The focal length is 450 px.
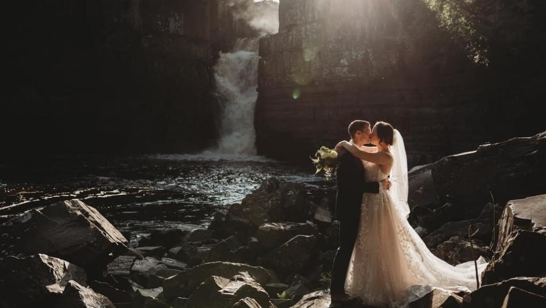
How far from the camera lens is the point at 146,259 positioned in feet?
27.9

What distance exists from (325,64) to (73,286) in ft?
90.7

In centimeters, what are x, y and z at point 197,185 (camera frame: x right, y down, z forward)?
(-340, 142, 2009)

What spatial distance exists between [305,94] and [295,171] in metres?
9.16

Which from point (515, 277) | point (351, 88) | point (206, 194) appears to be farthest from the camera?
point (351, 88)

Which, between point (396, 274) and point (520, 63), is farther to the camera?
point (520, 63)

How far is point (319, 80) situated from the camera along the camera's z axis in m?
31.7

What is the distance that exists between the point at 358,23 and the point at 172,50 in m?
15.9

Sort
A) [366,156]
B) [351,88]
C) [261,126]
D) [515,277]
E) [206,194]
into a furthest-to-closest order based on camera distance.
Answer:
[261,126] → [351,88] → [206,194] → [366,156] → [515,277]

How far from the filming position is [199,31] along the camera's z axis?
1537 inches

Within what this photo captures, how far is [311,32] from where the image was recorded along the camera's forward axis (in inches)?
1298

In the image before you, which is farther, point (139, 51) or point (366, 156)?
point (139, 51)

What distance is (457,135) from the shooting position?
80.7ft

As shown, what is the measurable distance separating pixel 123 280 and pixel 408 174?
26.6 ft

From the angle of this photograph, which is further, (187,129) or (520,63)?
(187,129)

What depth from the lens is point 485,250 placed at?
6.80 m

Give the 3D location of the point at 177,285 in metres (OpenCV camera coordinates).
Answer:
(-1.43, 1.96, 6.69)

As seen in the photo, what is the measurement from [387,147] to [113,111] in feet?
107

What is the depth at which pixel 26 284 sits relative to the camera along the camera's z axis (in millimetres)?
6195

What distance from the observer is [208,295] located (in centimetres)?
582

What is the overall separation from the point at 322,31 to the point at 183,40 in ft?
41.3

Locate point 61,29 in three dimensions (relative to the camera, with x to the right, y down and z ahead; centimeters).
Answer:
(-1571, -925, 3309)

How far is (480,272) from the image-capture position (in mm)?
5812
